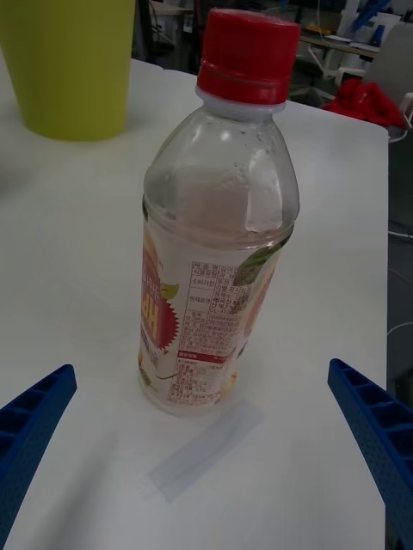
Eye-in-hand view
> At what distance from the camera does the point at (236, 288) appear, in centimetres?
14.4 cm
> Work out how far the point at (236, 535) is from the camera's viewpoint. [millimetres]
180 mm
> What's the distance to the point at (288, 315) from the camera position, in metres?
0.304 m
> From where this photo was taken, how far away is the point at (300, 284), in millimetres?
337 mm
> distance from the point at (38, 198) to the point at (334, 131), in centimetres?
62.2 cm
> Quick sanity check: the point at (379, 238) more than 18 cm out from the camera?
yes
